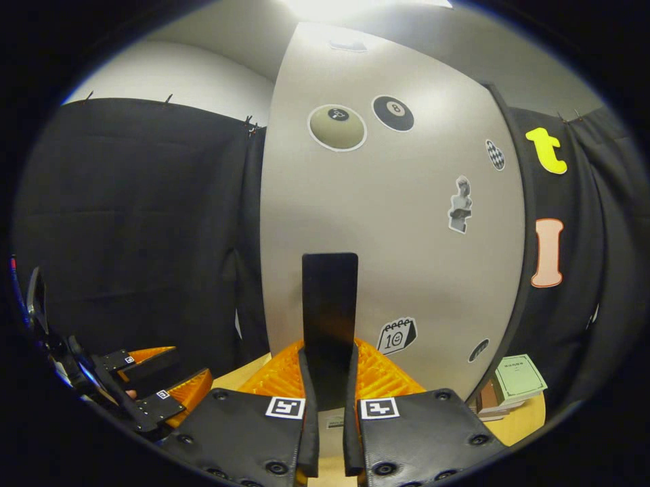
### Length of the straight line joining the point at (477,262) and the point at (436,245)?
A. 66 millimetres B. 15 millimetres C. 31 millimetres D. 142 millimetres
A.

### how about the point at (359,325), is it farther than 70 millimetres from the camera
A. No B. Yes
B.

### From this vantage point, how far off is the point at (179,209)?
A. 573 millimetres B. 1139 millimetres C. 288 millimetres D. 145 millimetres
A.

